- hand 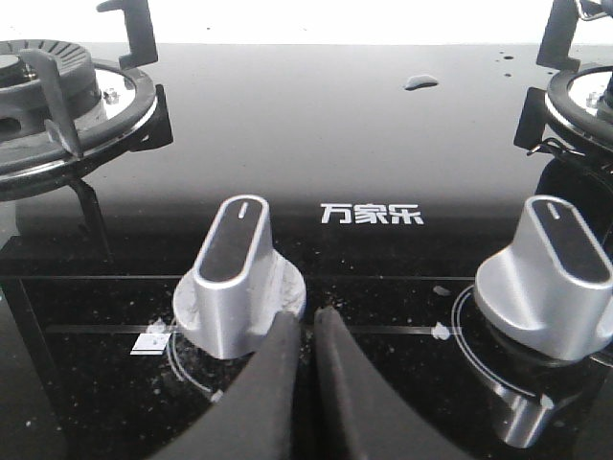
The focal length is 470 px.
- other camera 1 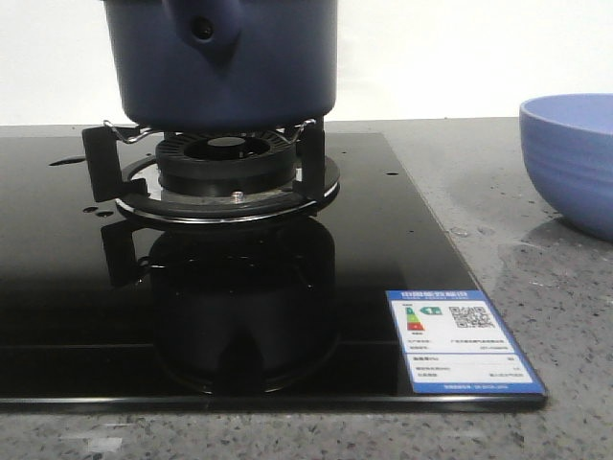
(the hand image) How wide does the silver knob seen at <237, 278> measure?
37 millimetres
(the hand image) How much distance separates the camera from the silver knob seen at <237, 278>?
126 millimetres
